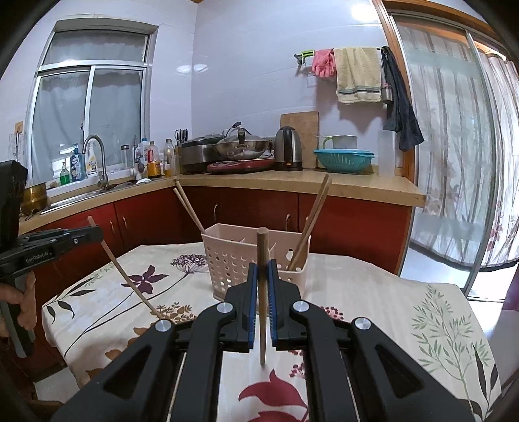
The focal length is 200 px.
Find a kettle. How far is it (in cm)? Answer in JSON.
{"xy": [287, 142], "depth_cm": 89.8}
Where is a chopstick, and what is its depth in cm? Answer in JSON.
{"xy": [323, 191], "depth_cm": 29.5}
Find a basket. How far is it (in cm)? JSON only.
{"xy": [336, 160], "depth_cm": 81.6}
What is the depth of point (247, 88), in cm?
121.6
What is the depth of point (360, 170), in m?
0.817
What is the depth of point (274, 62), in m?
1.043
